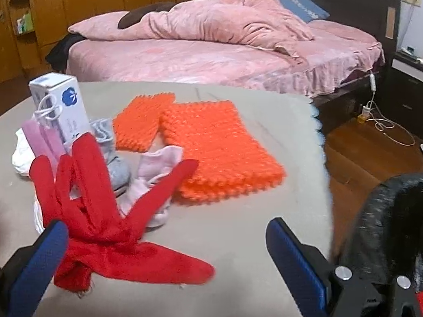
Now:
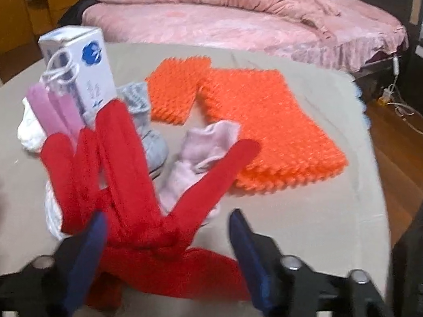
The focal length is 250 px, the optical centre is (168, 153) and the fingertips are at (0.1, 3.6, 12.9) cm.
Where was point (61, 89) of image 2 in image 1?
[47, 124]
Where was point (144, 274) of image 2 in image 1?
[106, 262]
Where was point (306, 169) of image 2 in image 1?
[243, 180]
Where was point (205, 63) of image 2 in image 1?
[170, 98]
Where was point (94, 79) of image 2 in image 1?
[72, 116]
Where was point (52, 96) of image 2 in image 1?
[41, 129]
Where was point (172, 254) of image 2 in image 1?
[127, 247]
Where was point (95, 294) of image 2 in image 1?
[69, 278]
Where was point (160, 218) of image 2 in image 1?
[119, 220]
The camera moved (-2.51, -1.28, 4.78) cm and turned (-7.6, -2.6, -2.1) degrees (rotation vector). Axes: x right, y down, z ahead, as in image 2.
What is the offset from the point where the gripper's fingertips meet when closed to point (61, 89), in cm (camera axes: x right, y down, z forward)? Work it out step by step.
In image 1: (47, 124)
Lens distortion: too large to triangulate
Depth ≈ 13.9 cm
Right of the camera ≈ -6.5 cm
Down from the camera ≈ -3.9 cm
From the fingertips = (right, down, depth) − fingertips = (-6.5, -3.9, 13.9) − (0.1, 3.6, 12.9) = (-6.6, -7.5, 1.0) cm
Between the fingers? no
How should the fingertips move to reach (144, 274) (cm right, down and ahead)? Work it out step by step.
In image 1: (106, 262)
Lens distortion: noticeable, but triangulation still works here
With the camera's turn undone = (106, 262) rotated by (7.6, 2.6, 2.1) degrees = (117, 222)
Disparity in y = 222 − 274 = -52 px
Pixels from centre = 222 − 153 = 69 px
Depth = (focal length × move down − pixels from centre × move ahead) ÷ disparity = (250 × (-1.28) − 69 × 4.78) ÷ (-52) = (-320 − 329.82) ÷ (-52) = -649.82 ÷ (-52) = 12.5 cm
Right of the camera ≈ -1.3 cm
Down from the camera ≈ 6.6 cm
From the fingertips = (right, down, depth) − fingertips = (-1.3, 6.6, 12.5) − (0.1, 3.6, 12.9) = (-1.4, 3.0, -0.4) cm
Between the fingers? no
